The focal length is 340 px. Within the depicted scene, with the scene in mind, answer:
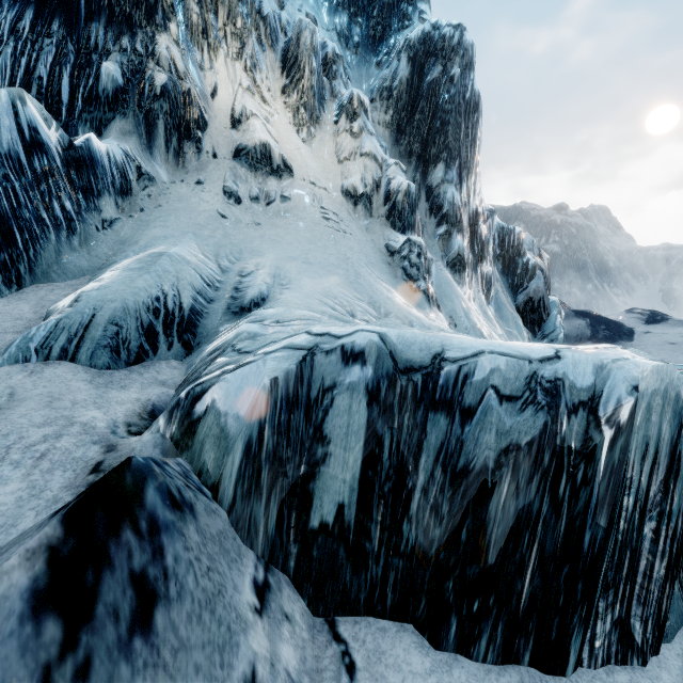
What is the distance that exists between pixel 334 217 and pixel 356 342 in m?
3.85

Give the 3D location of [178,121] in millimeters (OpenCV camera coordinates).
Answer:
(-1949, -2639, 4090)

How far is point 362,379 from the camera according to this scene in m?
1.32

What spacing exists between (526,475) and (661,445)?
81cm

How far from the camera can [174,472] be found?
1.10 metres

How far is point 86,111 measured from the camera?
3586mm

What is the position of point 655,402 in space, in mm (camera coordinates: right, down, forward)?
(1430, 279, 1554)

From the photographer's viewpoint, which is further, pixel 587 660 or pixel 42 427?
pixel 587 660

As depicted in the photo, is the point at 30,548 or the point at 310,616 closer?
the point at 30,548

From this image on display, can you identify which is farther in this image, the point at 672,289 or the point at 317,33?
the point at 672,289

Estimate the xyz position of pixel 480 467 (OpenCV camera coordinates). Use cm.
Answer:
(56, 51, 138)

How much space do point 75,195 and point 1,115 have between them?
0.61 meters

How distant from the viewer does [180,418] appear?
1.44 meters

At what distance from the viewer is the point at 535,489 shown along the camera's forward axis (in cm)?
134

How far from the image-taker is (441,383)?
1403mm

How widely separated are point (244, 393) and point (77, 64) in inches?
182

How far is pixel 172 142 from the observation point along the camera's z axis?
4008 mm

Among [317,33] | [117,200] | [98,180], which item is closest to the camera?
[98,180]

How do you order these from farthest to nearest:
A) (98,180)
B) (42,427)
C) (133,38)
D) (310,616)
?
(133,38) > (98,180) > (42,427) > (310,616)

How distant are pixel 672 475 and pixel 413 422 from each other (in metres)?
1.34

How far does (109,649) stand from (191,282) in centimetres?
225

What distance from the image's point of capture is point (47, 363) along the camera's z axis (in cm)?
175

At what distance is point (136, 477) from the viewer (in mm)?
918
